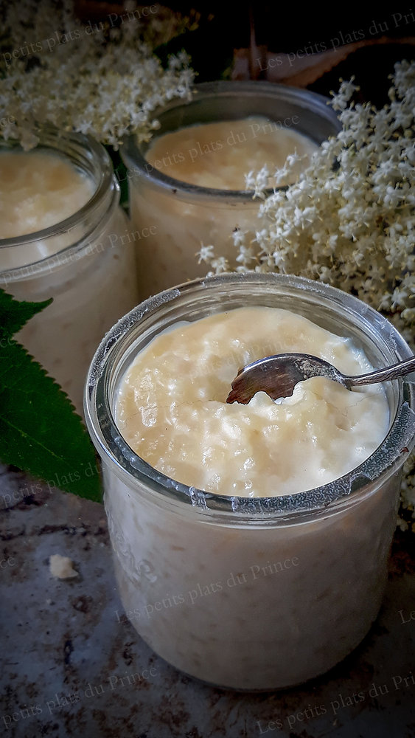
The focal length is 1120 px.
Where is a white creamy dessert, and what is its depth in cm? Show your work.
Pixel: (256, 429)
Edge pixels: (119, 395), (387, 420)
Size in pixels = √((387 − 119)² + (420 − 395)²) = 269 px
Physical size ≈ 6.3 cm
Depth = focal length × physical size ÷ size in pixels = 1120 × 6.3 ÷ 269 = 26.2 cm
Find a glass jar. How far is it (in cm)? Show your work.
Pixel: (202, 204)
Edge pixels: (138, 284), (281, 85)
Size in pixels = √((281 − 138)² + (284 − 85)²) = 245 px
Physical size ≈ 7.3 cm
Depth = focal length × physical size ÷ size in pixels = 1120 × 7.3 ÷ 245 = 33.4 cm
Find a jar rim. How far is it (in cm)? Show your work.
Pixel: (225, 91)
Edge pixels: (137, 173), (317, 93)
Size in pixels = √((317 − 137)² + (173 − 93)²) = 197 px
Physical size ≈ 6.1 cm
Depth = focal length × physical size ÷ size in pixels = 1120 × 6.1 ÷ 197 = 34.7 cm
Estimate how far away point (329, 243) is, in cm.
30.0
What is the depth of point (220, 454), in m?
0.253
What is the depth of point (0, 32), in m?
0.358
